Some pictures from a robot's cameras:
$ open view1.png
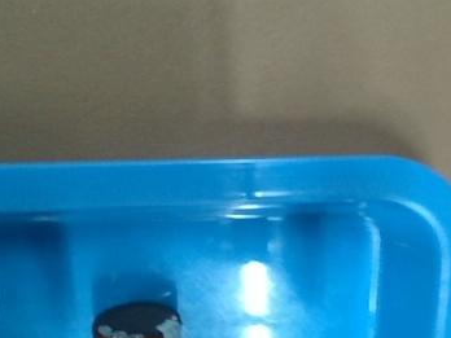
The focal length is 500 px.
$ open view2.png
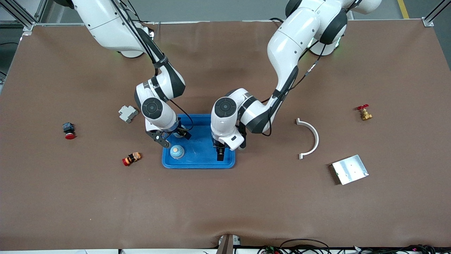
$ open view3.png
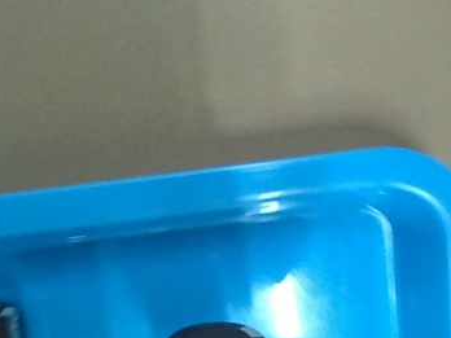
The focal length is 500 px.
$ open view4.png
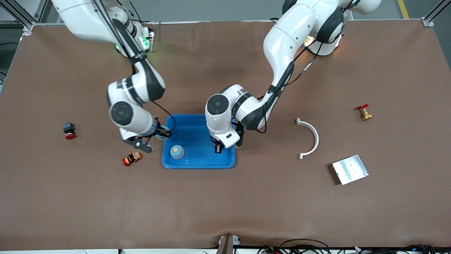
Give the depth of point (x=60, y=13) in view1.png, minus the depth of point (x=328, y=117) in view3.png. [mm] -28
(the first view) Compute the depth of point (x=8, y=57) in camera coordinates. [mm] 169
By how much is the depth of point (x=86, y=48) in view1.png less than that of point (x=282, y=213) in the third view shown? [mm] 27
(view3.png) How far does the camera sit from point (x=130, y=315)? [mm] 198
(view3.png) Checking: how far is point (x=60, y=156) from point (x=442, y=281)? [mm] 149
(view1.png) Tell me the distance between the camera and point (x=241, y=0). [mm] 171
